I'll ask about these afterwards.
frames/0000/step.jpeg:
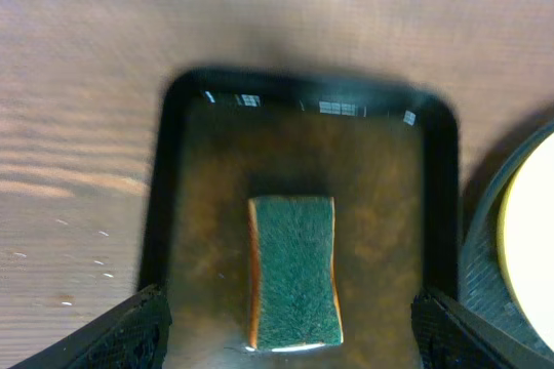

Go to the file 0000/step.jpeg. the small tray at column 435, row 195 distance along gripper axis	0.130 m
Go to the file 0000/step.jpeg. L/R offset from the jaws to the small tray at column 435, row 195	right: 0.098 m
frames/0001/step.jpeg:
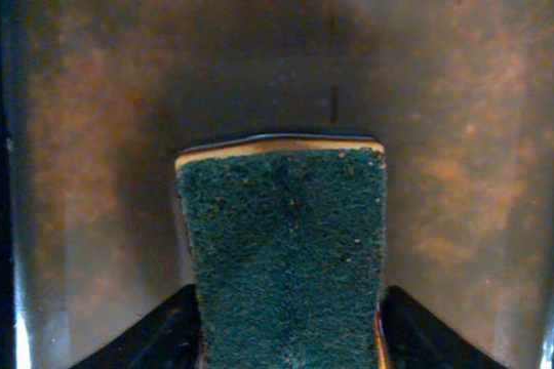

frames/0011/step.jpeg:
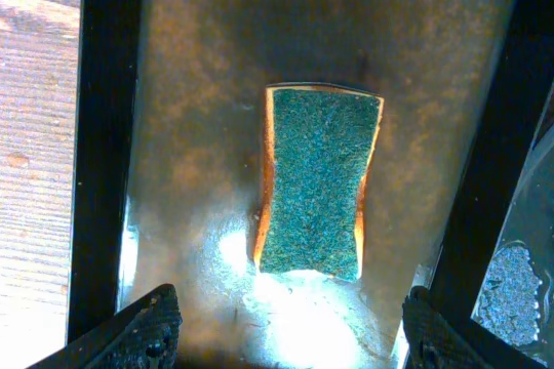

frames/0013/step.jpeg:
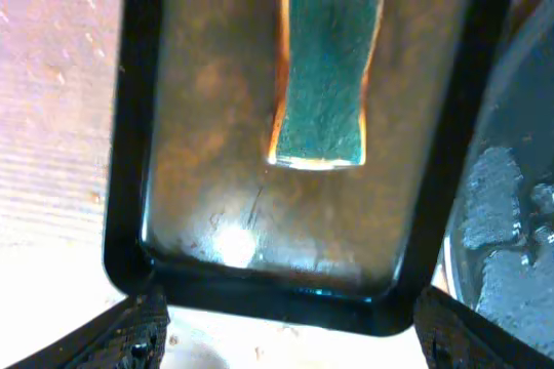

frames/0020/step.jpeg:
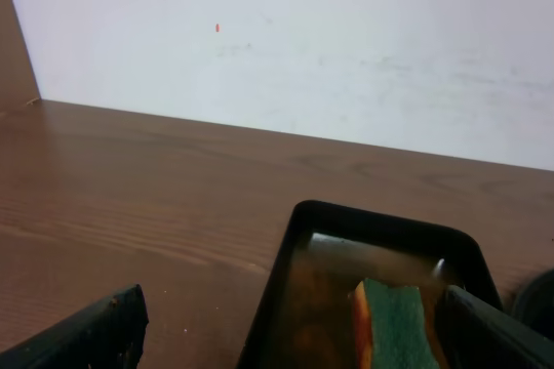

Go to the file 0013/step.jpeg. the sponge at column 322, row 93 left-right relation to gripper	right
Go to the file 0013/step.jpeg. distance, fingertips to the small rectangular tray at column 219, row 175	0.131 m
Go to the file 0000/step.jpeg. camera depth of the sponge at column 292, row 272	0.197 m
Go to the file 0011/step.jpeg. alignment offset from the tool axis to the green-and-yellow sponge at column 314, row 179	right: 0.011 m and up: 0.009 m
